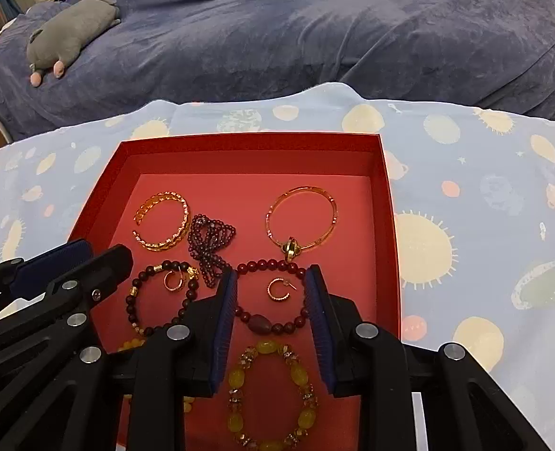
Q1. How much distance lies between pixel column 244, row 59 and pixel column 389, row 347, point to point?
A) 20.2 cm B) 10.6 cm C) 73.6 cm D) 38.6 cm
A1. C

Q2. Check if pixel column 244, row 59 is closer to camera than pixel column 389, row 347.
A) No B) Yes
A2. A

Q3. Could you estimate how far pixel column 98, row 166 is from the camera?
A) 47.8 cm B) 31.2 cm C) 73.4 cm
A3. B

